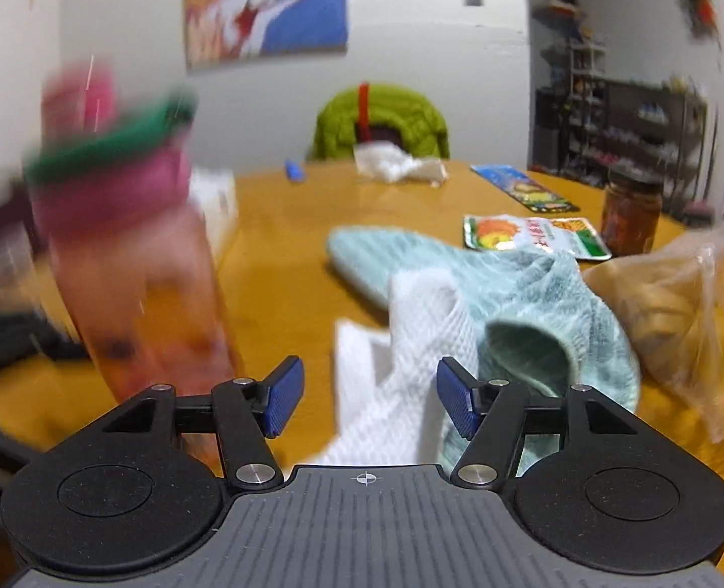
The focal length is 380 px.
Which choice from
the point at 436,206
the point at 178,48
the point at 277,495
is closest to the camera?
the point at 277,495

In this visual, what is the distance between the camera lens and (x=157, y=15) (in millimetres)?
1170

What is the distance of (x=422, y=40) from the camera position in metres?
1.38

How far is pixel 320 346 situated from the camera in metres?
0.26

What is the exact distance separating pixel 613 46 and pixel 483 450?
3942 millimetres

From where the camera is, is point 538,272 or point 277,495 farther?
point 538,272

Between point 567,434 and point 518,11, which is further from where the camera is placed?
point 518,11

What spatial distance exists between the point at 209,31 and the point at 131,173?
1.70 metres

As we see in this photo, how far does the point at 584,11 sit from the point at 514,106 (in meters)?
2.62

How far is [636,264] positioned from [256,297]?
0.31 metres

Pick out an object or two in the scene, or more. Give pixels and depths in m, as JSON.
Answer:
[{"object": "waffle-textured white cloth", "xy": [413, 344], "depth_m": 0.161}]

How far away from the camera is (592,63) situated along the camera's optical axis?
266.8cm

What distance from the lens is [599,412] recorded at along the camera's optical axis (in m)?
0.08

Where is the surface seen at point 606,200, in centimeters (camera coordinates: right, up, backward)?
(27.0, 10.2, -34.2)

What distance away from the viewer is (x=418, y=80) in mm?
1477

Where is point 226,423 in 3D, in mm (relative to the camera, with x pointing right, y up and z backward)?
(-29, -28, -74)

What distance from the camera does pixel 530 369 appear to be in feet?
0.58

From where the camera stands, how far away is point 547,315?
0.595 ft
